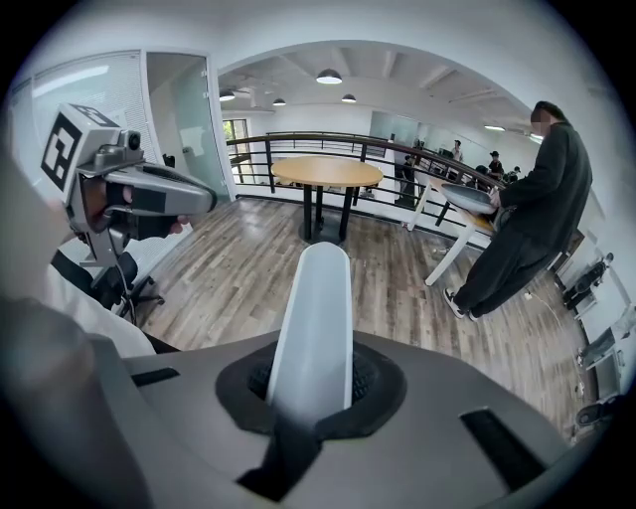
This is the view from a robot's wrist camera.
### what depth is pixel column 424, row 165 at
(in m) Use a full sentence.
The camera depth at pixel column 424, row 165 is 4.93 m.

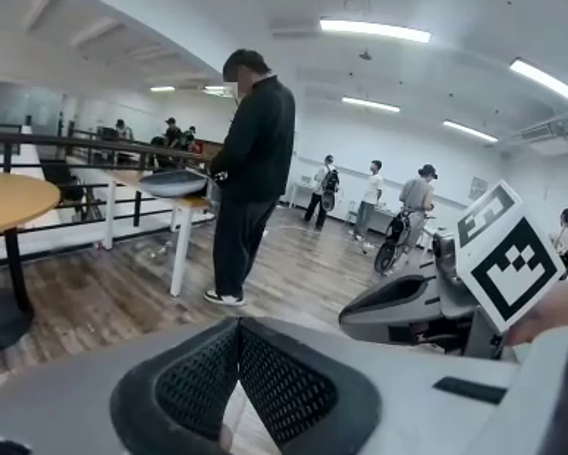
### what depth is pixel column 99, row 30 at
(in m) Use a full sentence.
The camera depth at pixel column 99, row 30 is 2.54 m.

